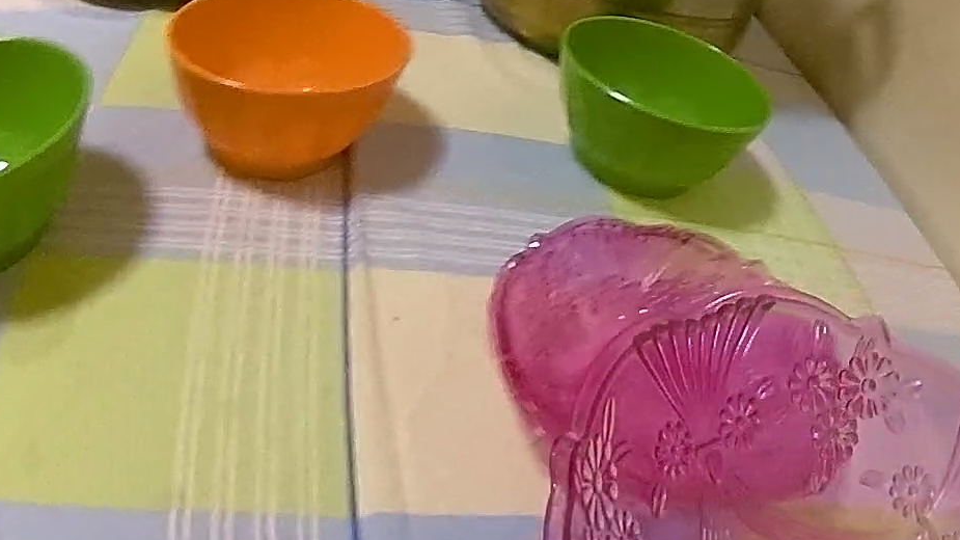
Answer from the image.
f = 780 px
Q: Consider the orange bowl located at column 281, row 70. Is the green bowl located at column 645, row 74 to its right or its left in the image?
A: right
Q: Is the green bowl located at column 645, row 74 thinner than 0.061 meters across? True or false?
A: False.
